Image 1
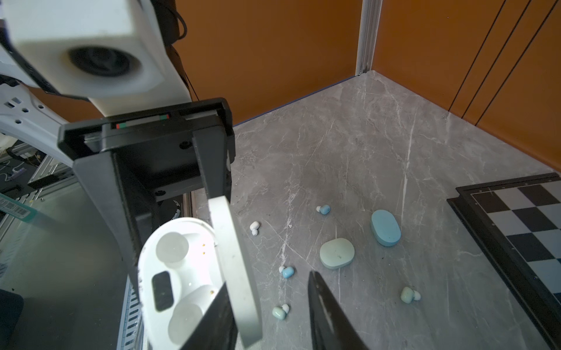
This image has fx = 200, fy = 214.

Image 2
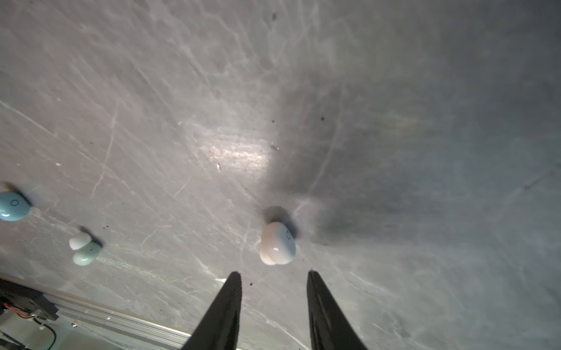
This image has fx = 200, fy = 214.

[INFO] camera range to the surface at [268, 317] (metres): 0.165
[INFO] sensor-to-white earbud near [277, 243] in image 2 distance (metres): 0.096
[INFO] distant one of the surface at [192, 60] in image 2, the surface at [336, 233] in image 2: surface at [336, 233] in image 2
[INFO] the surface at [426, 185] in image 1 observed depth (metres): 0.407
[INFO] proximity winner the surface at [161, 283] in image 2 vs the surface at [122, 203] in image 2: surface at [122, 203] in image 2
